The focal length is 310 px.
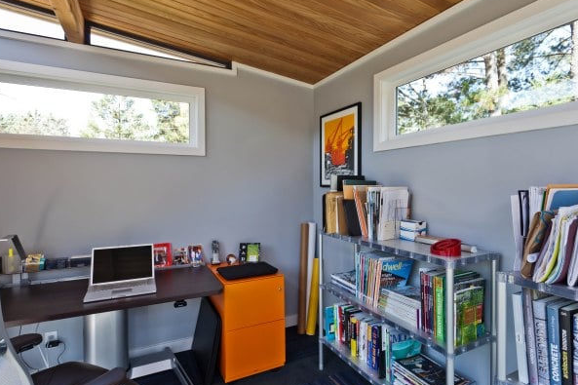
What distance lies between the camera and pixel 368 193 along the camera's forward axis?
2.04 meters

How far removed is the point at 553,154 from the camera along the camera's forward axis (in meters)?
1.49

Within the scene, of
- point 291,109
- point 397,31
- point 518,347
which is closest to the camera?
point 518,347

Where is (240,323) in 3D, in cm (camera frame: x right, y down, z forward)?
(-36, 96, 226)

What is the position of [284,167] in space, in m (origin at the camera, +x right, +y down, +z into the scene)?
(-0.05, -0.26, 3.11)

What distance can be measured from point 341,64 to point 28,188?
2.64 meters

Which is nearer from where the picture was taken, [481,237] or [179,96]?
[481,237]

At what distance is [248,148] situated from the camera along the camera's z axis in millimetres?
2936

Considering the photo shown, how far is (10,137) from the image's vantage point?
6.94 ft

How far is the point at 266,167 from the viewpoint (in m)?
3.03

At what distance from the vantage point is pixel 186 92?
2.66 meters

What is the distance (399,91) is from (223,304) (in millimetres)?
2077

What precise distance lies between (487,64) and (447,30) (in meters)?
0.33

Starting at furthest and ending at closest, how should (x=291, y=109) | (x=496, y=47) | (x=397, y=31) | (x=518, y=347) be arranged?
(x=291, y=109)
(x=397, y=31)
(x=496, y=47)
(x=518, y=347)

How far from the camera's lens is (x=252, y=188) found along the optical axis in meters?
2.97

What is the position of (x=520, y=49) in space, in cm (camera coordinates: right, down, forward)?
(123, -76, 167)

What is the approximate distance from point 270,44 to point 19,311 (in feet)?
7.88

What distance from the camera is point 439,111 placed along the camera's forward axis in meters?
2.10

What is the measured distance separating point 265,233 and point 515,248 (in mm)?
1987

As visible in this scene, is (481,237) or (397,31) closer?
(481,237)

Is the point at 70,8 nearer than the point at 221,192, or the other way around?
the point at 70,8

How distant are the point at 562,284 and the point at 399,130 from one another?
1.48 m

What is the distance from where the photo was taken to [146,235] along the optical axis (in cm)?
253
